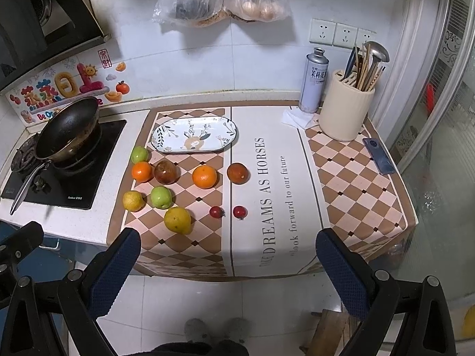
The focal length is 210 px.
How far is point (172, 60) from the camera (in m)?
0.669
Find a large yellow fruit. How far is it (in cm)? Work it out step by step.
Pixel: (176, 217)
Edge pixels: (164, 216), (191, 223)
Size in pixels = sqrt((191 - 164)^2 + (223 - 216)^2) = 28 px
Actual size: about 6.4 cm
Distance from the camera = focal length * actual size / size in pixels = 210 * 6.4 / 28 = 48.0 cm
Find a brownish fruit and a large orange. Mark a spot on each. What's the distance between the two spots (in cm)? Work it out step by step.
Brownish fruit: at (237, 173), depth: about 54.7 cm
Large orange: at (205, 176), depth: about 54.7 cm
Gap across the image: about 8.4 cm
Depth gap = 54.7 - 54.7 = 0.0 cm
Total distance = sqrt(gap across the image^2 + depth gap^2) = sqrt(8.4^2 + 0.0^2) = 8.4 cm
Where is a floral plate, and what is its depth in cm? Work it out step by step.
Pixel: (190, 135)
Edge pixels: (151, 137), (236, 132)
Size in pixels = sqrt((236 - 151)^2 + (137 - 132)^2) = 85 px
Actual size: about 28.4 cm
Distance from the camera = focal length * actual size / size in pixels = 210 * 28.4 / 85 = 70.2 cm
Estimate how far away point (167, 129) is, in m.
0.712
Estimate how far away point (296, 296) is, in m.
1.016
